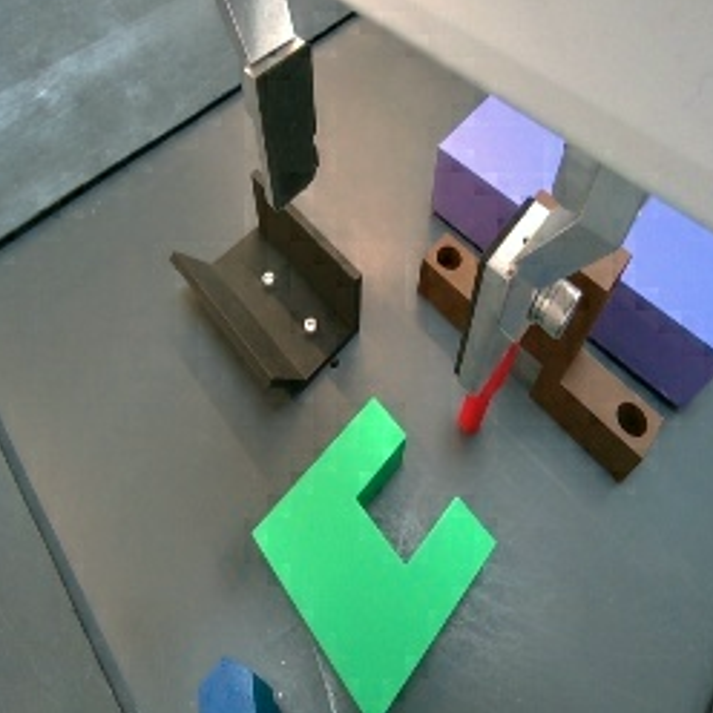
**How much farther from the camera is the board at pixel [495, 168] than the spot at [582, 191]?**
about 26.6 centimeters

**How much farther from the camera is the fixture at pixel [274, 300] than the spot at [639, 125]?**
about 29.8 centimeters

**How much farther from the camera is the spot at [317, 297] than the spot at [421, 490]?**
about 6.0 centimeters

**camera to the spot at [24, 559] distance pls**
about 25.9 centimeters

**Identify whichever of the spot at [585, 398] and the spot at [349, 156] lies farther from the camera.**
the spot at [349, 156]

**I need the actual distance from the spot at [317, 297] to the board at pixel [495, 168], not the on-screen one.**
about 16.1 centimeters

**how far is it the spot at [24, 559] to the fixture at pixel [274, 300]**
about 20.4 centimeters

